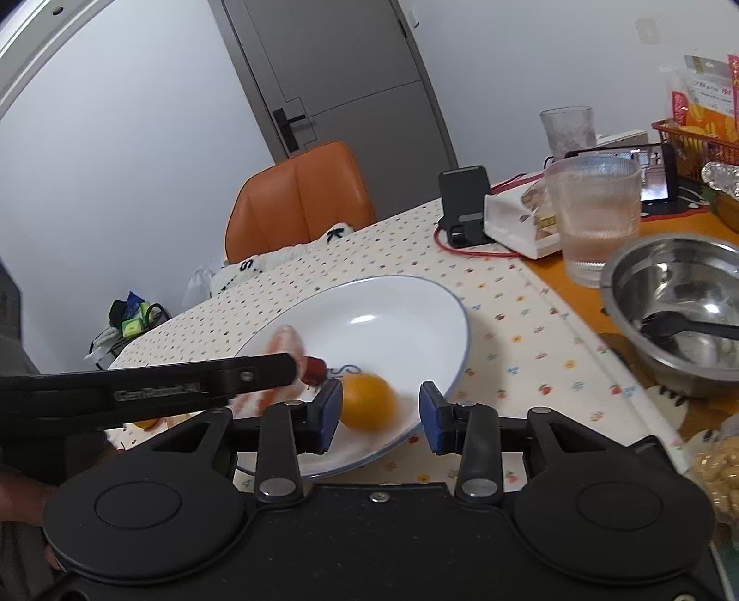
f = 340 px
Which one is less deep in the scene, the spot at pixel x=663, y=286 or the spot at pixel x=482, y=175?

The spot at pixel x=663, y=286 is the nearer one.

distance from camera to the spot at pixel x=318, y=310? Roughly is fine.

The spot at pixel x=318, y=310 sits about 0.33m away.

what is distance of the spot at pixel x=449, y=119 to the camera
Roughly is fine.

1.54m or so.

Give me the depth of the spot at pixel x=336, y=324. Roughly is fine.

The spot at pixel x=336, y=324 sits about 0.32m away.

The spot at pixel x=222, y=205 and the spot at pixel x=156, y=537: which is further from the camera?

I'd go with the spot at pixel x=222, y=205.

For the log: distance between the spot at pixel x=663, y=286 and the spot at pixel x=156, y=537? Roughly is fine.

Roughly 0.29m in a straight line.

